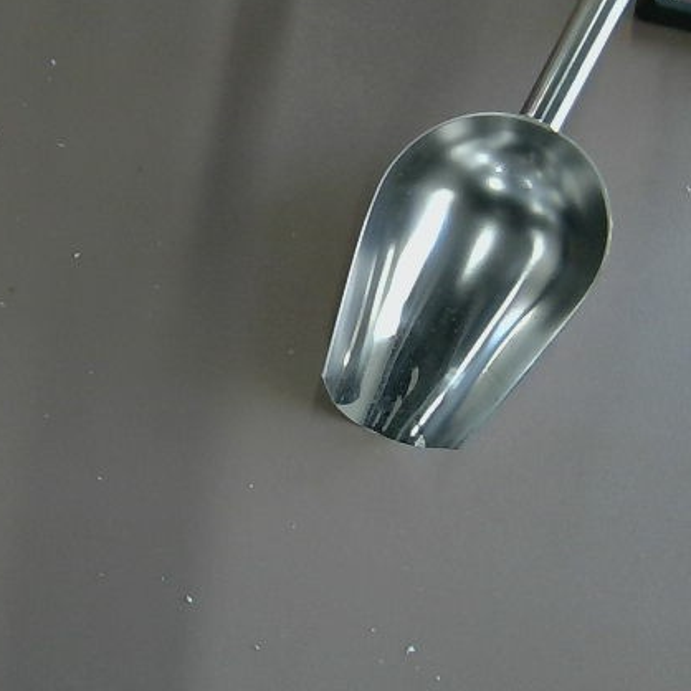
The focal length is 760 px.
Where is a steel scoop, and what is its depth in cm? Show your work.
Pixel: (483, 245)
Edge pixels: (428, 131), (610, 222)
Size in pixels = sqrt((610 - 428)^2 + (222 - 131)^2) = 203 px
Real size: about 8.2 cm
Distance = focal length * real size / size in pixels = 760 * 8.2 / 203 = 30.7 cm
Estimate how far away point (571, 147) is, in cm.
30.5
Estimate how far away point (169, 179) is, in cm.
35.6
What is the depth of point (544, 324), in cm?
31.9
